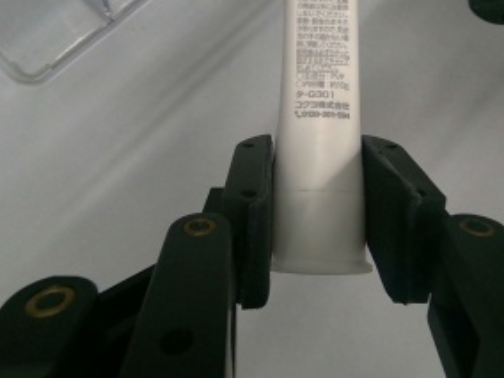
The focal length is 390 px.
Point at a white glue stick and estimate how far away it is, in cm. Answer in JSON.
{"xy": [318, 201], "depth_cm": 9.3}
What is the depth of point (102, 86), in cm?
15.5
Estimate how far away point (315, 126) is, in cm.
9.2
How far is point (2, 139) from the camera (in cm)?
14.2
